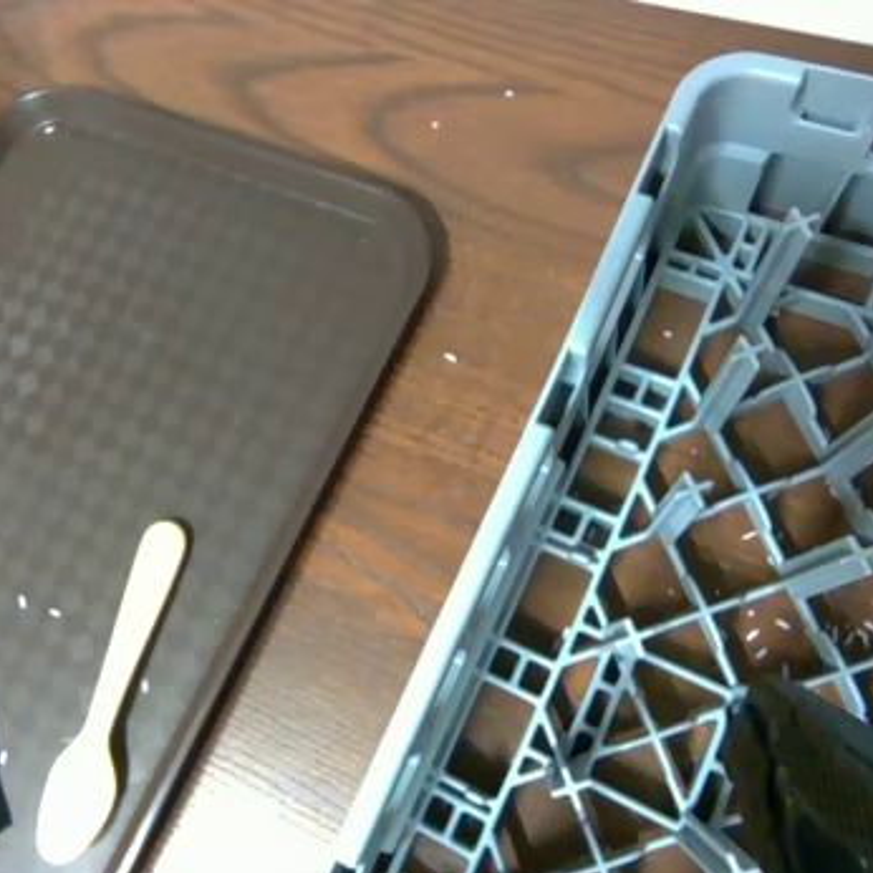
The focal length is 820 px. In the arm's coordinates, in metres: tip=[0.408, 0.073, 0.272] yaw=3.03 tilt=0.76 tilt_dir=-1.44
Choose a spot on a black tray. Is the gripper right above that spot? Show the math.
Black tray: pixel (140, 311)
Where the gripper would land: (492, 721)
Gap right in the picture ≈ -0.181 m
Gap up in the picture ≈ 0.211 m
Picture right, in the arm's axes = (cos(yaw), sin(yaw)) = (cos(3.03), sin(3.03)) = (-0.994, 0.111)
Picture up, in the arm's axes = (-sin(yaw), cos(yaw)) = (-0.111, -0.994)
Move = gap right × picture right + gap up × picture up = -0.181 × (-0.994, 0.111) + 0.211 × (-0.111, -0.994) = (0.156, -0.230) m
Goal = tip + move = (0.408, 0.073) + (0.156, -0.230) = (0.564, -0.157) m
Length of the move = √(0.156² + (-0.230)²) = 0.278 m
Lined up (within 0.02 m)? 0.278 ≥ 0.02, so no
